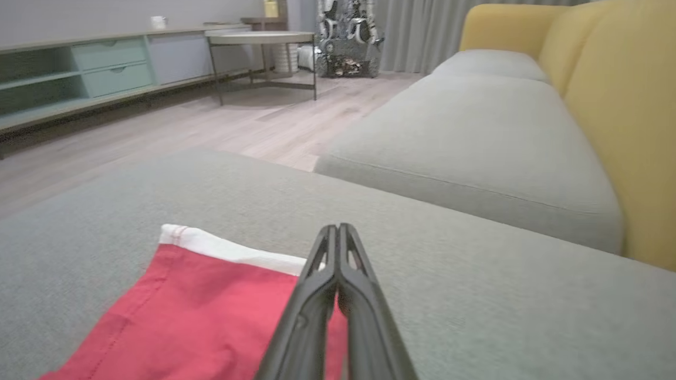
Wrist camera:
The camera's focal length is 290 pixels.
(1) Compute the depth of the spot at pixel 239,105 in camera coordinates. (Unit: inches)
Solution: 86.8 inches
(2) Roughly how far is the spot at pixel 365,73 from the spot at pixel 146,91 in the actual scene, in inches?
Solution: 82.6 inches
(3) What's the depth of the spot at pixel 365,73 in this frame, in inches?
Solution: 126.0 inches
